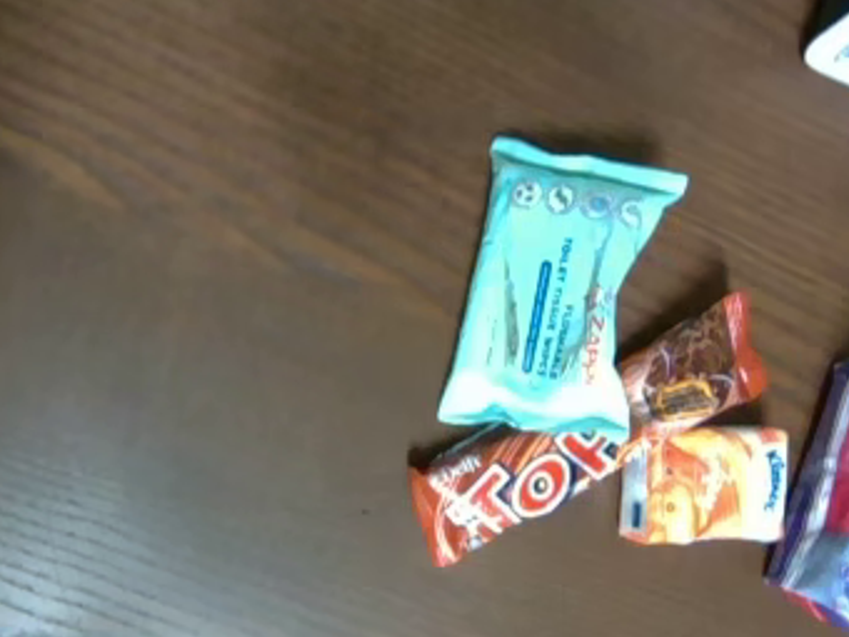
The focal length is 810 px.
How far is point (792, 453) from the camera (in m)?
0.413
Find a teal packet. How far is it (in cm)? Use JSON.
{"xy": [575, 206], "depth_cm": 34.6}
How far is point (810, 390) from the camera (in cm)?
41.2
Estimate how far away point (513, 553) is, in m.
0.390
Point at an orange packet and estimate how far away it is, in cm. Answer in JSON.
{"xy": [707, 473], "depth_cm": 37.1}
